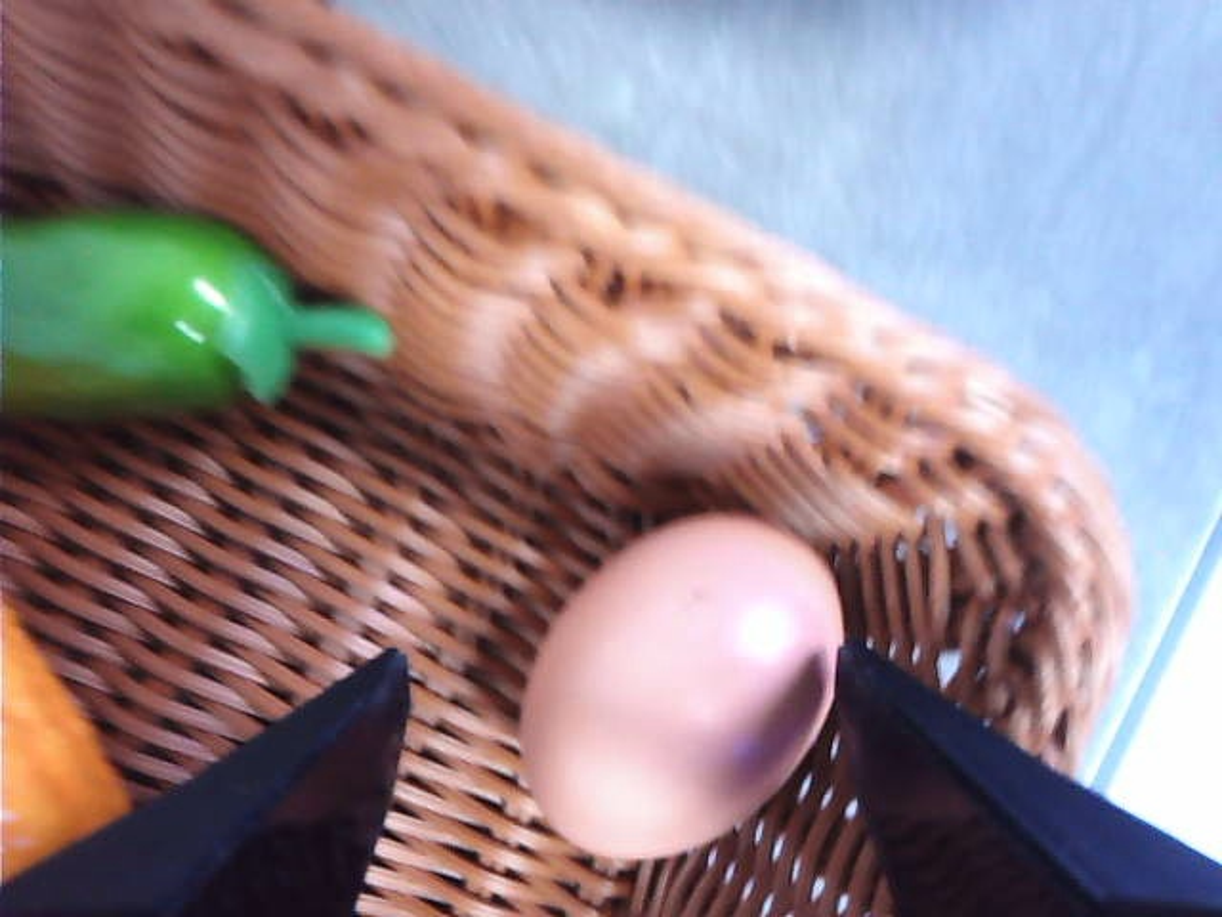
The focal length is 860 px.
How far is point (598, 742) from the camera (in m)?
0.13
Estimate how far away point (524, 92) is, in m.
0.17
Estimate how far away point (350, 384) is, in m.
0.16
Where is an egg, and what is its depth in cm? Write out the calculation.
Location: (676, 698)
Edge pixels: (571, 839), (787, 536)
Size in pixels = sqrt((787 - 571)**2 + (839 - 536)**2) = 372 px
True size ~ 5.8 cm
Depth = focal length * true size / size in pixels = 860 * 5.8 / 372 = 13.4 cm
